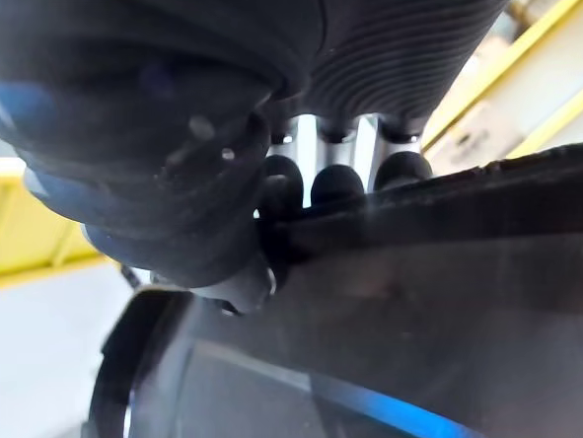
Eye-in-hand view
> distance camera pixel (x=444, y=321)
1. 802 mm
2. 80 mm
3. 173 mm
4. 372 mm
2. 80 mm
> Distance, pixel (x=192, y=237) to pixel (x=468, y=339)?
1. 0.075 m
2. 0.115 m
1. 0.075 m
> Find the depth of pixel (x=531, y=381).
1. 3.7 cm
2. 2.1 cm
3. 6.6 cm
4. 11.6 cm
3. 6.6 cm
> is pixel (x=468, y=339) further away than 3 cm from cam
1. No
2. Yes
2. Yes
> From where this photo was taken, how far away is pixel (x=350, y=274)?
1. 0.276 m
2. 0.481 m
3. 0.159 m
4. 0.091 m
4. 0.091 m
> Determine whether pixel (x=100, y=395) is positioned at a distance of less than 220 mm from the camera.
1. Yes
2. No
1. Yes
